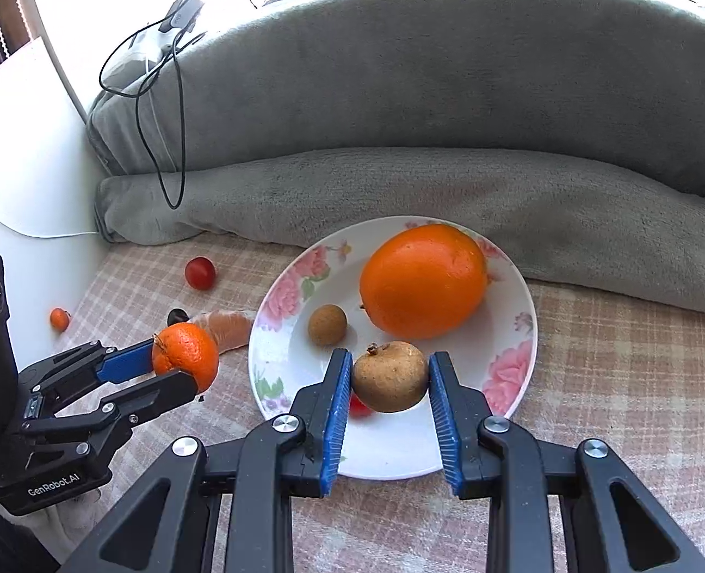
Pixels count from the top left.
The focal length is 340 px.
Need to know if the point at (122, 136) is further from the camera than the brown round fruit seen at (390, 376). (Y/N)
Y
Which one's nearer, the point at (271, 256) or the small tan ball-shaped fruit seen at (327, 325)?
the small tan ball-shaped fruit seen at (327, 325)
What distance separates the point at (404, 382) from the camera in mm?
110 mm
How far from the camera would you say the point at (326, 295) is in mm?
244 mm
